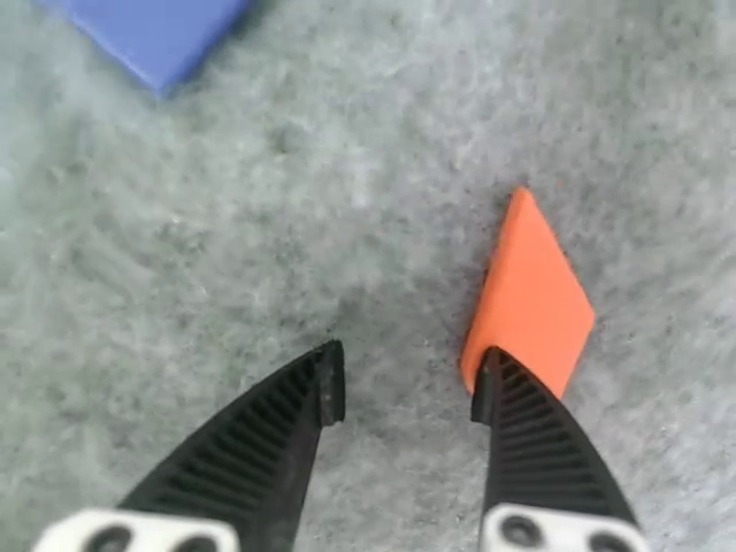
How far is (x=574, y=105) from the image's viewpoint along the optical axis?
13.3cm

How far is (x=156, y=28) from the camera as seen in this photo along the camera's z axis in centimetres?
10.7

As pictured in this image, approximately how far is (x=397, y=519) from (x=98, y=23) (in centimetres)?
16.2

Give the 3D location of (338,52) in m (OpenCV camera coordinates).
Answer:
(-0.009, -0.052, 0.120)

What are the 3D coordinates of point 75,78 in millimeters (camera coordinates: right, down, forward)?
(-66, -43, 113)

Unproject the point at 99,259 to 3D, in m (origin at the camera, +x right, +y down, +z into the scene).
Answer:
(-0.069, -0.004, 0.128)

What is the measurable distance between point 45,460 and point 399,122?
136 mm

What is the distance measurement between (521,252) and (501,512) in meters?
0.08

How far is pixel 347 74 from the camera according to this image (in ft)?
0.40

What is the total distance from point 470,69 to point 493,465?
90 millimetres

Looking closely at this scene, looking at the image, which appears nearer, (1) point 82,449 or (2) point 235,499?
(2) point 235,499

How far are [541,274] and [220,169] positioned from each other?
0.293 feet

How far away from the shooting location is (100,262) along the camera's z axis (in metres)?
0.13

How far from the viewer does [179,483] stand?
0.278 feet

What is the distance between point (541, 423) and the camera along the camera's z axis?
0.10 meters

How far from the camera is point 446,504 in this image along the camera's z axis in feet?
0.57

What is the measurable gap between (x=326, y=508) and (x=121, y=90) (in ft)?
0.44

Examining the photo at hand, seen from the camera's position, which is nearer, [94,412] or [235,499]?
[235,499]

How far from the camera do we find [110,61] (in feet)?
0.37

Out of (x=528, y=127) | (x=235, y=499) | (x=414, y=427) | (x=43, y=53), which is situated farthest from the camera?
(x=414, y=427)

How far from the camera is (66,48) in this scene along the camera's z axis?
0.11m

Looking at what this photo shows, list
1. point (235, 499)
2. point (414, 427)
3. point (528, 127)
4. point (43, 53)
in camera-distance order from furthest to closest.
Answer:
point (414, 427) > point (528, 127) > point (43, 53) > point (235, 499)

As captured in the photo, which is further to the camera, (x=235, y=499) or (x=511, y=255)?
(x=511, y=255)
